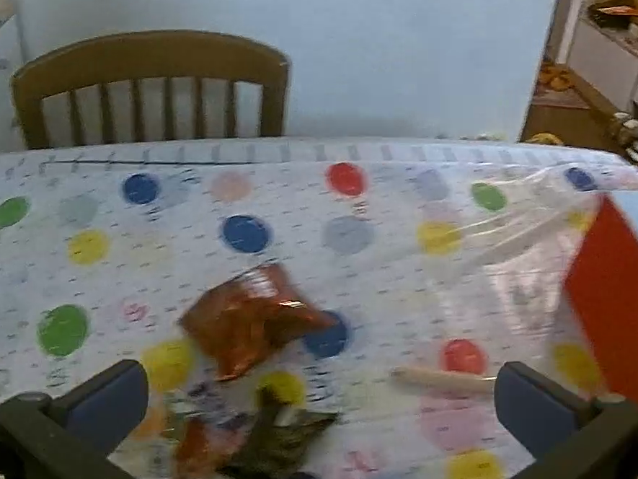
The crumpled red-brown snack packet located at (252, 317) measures 80 millimeters across.
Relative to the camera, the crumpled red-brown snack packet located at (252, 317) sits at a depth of 347 millimeters.
